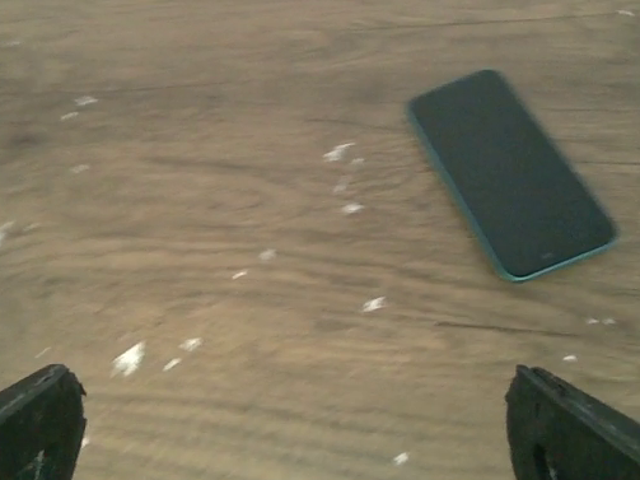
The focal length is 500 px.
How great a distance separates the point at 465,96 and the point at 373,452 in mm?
235

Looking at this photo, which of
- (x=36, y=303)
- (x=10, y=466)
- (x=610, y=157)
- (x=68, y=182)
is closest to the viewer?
(x=10, y=466)

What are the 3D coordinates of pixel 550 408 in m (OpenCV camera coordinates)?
(0.037, 0.027, 0.084)

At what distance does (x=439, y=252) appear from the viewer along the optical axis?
0.31 m

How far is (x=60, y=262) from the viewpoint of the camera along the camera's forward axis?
0.35 m

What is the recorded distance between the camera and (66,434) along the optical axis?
0.292ft

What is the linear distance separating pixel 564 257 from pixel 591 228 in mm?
24

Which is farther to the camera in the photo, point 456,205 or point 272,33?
point 272,33

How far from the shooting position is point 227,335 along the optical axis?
31.3 centimetres

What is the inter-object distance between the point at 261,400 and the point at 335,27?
0.29 m

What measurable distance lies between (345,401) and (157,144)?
240mm

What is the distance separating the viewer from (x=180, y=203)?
357 mm

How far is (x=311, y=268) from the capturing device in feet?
1.05

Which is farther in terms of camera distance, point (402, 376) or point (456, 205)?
point (456, 205)

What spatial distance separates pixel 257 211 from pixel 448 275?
0.13m

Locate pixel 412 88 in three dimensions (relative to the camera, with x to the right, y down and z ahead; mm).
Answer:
(67, -110, 362)

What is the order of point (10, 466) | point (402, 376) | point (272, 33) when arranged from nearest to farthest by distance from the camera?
point (10, 466)
point (402, 376)
point (272, 33)

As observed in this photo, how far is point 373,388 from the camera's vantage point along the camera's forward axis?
287 mm

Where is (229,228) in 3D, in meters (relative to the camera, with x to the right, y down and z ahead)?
(-0.063, -0.008, 0.342)

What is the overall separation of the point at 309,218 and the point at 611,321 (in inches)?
7.21

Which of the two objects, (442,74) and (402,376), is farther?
(442,74)

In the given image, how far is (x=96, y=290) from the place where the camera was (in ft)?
1.12

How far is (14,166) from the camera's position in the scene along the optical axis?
399 mm
